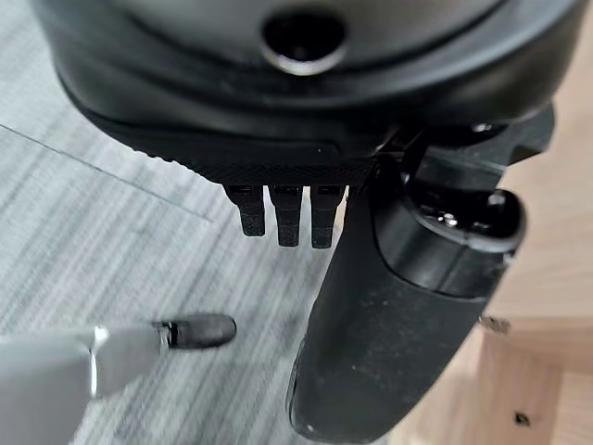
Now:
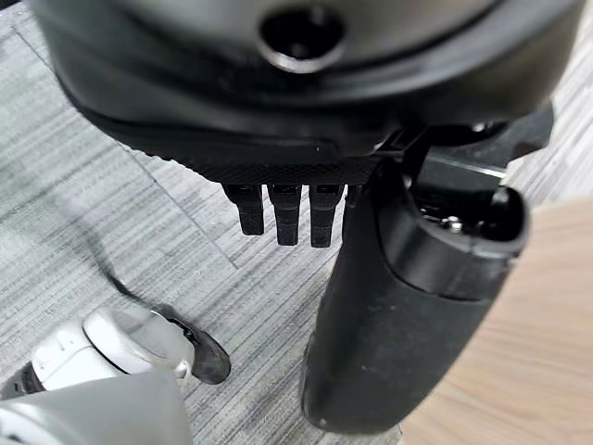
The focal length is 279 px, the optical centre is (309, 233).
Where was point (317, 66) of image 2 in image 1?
moved
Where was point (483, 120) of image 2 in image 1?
on the gripper
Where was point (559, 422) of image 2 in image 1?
hidden
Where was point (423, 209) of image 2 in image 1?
on the gripper
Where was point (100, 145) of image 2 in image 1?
[30, 151]
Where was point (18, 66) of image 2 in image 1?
out of view
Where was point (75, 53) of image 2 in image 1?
on the gripper
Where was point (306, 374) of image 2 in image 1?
on the gripper
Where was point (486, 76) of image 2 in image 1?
on the gripper
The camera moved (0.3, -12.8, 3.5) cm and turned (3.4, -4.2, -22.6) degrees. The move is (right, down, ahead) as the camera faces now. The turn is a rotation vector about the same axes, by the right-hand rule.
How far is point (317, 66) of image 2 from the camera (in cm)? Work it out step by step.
Same point in image 1: it moved, so can't triangulate
Estimated depth ≈ 4.4 cm
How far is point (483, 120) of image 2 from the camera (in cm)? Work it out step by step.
Same point in image 1: it moves with the camera, so can't triangulate
Estimated depth ≈ 5.0 cm
